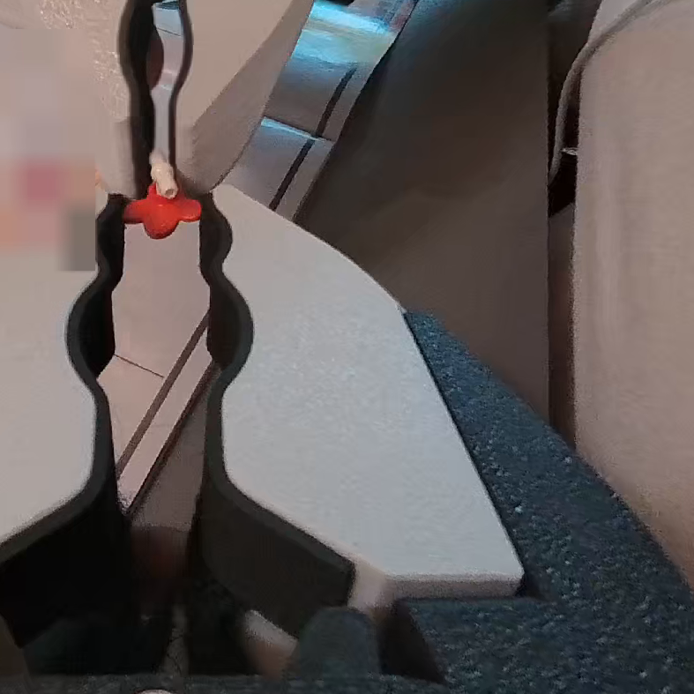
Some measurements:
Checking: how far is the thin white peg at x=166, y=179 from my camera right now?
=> 13.4 centimetres.
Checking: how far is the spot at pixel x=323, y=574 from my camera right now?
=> 7.0 centimetres.
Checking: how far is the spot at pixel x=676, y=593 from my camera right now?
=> 7.6 centimetres.
